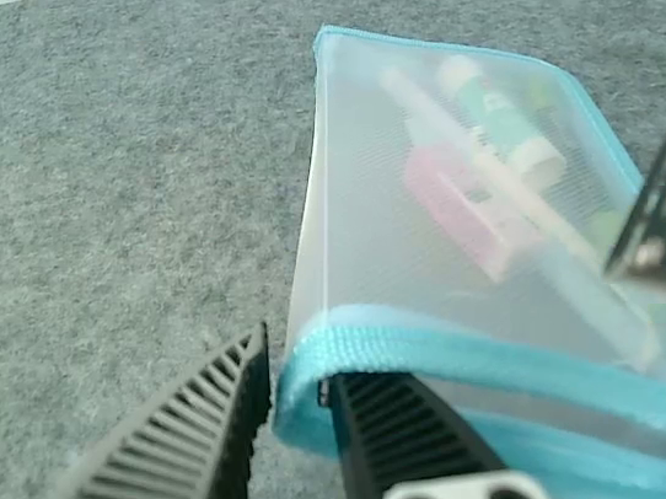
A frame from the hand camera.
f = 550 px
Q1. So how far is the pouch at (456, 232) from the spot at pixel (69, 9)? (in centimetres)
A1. Around 27.6 cm.

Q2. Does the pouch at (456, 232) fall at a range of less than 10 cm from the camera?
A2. No.

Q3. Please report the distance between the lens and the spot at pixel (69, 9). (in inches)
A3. It's roughly 12.8 in from the lens.

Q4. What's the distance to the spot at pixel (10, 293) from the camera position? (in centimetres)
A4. I'd say 22.4 cm.

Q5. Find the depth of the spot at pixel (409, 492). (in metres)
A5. Approximately 0.074 m.

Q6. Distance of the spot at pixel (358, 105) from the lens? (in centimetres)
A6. Around 22.7 cm.

